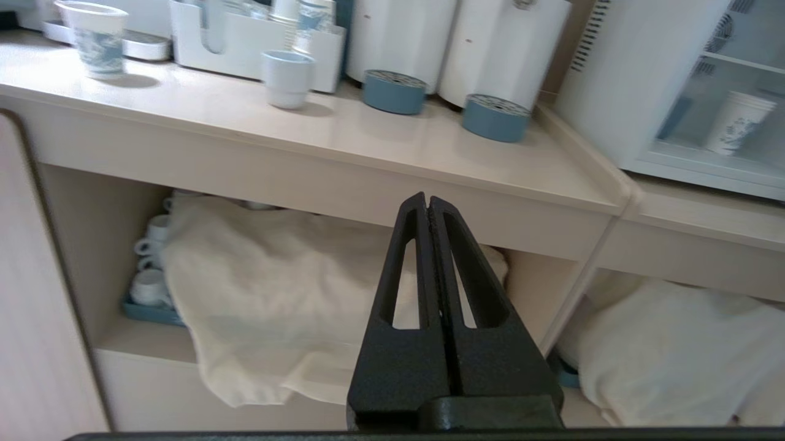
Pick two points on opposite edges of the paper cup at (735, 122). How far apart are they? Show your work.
True size ≈ 6.6 cm
Edge pixels: (718, 113), (753, 132)
Size in the image = √((753 - 718)² + (132 - 113)²) = 40 px
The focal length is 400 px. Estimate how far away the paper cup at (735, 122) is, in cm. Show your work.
Distance from the camera = focal length × true size / size in the image = 400 × 6.6 / 40 = 66.0 cm
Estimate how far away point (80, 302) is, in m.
0.693
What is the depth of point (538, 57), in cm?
75.4
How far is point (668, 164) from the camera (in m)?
0.663
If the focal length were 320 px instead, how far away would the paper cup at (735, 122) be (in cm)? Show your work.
Distance from the camera = focal length × true size / size in the image = 320 × 6.6 / 40 = 52.8 cm
